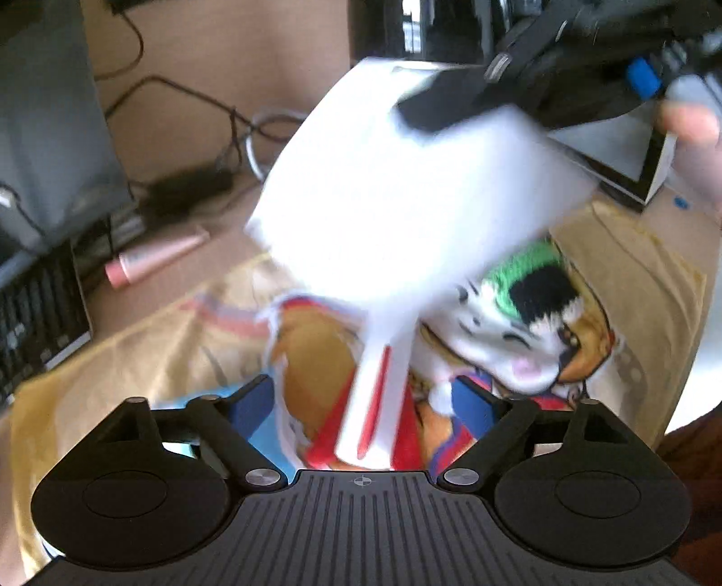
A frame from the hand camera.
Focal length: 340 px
Check: the knitted plush toy at pixel (543, 290) nearer than 0.1 m to camera?

no

Check: the printed yellow cloth at pixel (632, 271) nearer than 0.41 m to camera?

yes

Check: pixel (535, 553) nearer than 0.02 m to camera?

no

Check: pixel (201, 206) nearer than 0.7 m to camera?

yes

Check: pixel (490, 344) nearer than 0.3 m to camera?

yes

Check: pixel (137, 139) nearer than 0.5 m to camera?

yes

